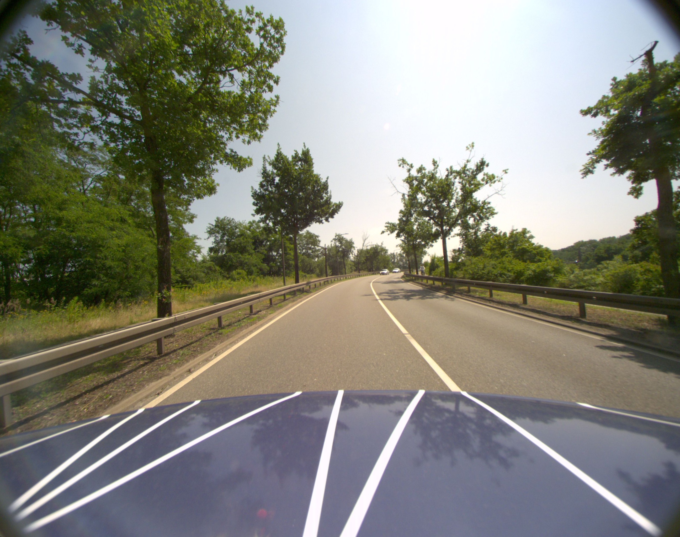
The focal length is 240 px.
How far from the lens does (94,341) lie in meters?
6.49

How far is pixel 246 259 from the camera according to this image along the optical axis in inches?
1268

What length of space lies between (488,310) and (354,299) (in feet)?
20.6

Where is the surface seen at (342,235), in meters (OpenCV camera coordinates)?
(0.16, -5.96, 40.44)

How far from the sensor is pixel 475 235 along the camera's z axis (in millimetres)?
25602

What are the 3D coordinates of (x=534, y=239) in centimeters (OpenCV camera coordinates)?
(1618, -271, 2006)

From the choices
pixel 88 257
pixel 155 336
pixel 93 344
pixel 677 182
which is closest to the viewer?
pixel 155 336

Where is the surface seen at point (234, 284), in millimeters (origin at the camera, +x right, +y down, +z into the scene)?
(-10780, 1330, 24001)

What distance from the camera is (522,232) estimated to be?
18.9 meters

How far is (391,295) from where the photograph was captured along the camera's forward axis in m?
14.4

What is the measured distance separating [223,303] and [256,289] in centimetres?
676

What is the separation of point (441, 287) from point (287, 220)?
12.0 metres

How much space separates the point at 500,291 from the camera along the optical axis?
28.7ft

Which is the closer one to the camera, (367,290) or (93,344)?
(93,344)

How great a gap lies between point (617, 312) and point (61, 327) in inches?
587

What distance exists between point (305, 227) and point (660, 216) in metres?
15.9

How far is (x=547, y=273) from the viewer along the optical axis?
11658 millimetres

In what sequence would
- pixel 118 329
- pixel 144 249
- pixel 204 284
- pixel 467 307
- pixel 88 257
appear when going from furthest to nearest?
pixel 204 284 → pixel 144 249 → pixel 88 257 → pixel 467 307 → pixel 118 329

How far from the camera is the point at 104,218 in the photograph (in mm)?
14153

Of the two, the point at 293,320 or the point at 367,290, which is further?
the point at 367,290

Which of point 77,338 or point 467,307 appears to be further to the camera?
point 467,307

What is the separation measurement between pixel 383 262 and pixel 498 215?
6570 centimetres

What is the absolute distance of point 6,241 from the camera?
10.2m
